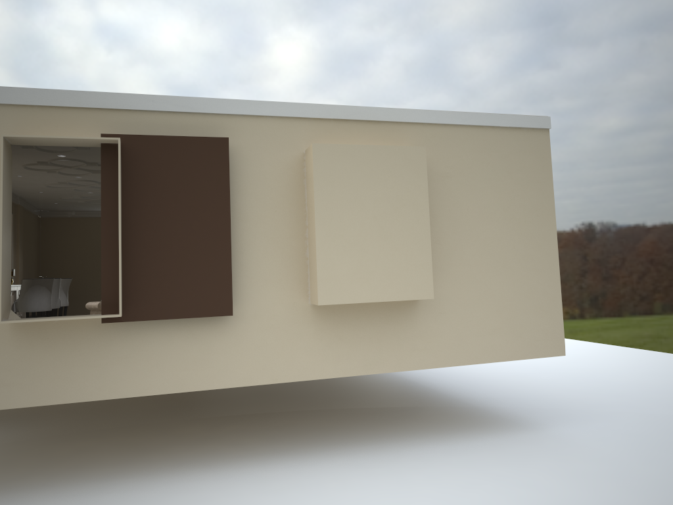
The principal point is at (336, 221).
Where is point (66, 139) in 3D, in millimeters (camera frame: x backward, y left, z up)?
(-4406, 2048, 617)

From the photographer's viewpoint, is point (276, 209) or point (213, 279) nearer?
point (213, 279)

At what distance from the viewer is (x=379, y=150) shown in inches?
200

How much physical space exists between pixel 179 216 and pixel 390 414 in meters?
3.50

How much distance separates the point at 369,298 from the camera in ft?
16.2

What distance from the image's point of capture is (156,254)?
4602mm

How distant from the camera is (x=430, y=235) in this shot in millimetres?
5462

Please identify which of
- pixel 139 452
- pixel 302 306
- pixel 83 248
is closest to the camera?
pixel 302 306

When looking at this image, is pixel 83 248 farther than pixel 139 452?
Yes

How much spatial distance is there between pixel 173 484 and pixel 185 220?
6.90 ft

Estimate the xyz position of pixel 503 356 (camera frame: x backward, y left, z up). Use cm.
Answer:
(-557, -160, -129)

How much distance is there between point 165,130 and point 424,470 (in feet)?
11.5

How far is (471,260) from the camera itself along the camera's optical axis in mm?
5563

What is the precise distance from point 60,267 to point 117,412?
5995 millimetres

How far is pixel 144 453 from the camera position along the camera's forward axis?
550cm

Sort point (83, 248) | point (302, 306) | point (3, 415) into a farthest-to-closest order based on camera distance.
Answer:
point (83, 248) → point (3, 415) → point (302, 306)

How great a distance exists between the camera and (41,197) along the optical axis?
33.5 ft

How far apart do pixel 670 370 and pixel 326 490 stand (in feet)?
21.4

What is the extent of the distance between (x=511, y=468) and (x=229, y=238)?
116 inches

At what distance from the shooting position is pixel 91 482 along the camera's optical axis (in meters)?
4.75

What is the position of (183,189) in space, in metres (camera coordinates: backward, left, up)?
(-4.71, 1.24, 0.26)

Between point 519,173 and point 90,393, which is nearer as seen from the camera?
point 90,393

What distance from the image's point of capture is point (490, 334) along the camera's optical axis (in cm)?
554
